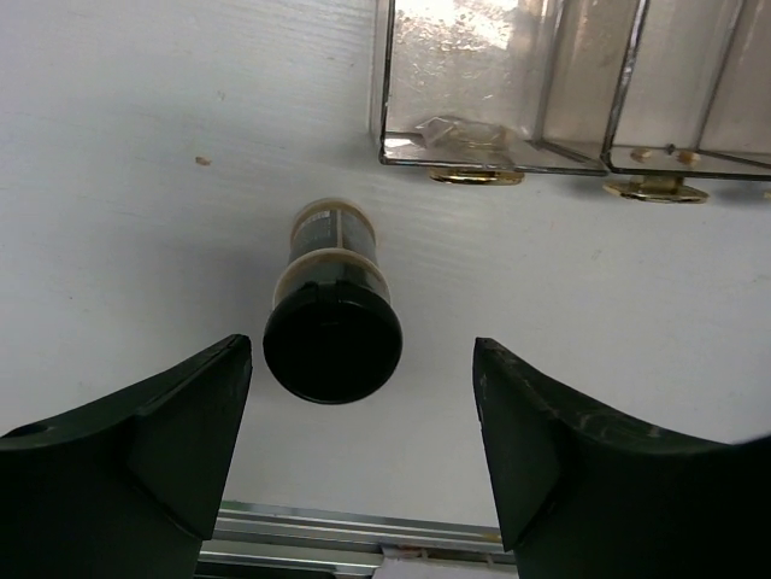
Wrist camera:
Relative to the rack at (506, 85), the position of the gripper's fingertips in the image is lower.
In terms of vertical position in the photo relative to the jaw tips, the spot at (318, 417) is further down.
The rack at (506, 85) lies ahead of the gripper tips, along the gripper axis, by 123 millimetres.
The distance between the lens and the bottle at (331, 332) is 132 millimetres.
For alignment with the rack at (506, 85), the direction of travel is right.
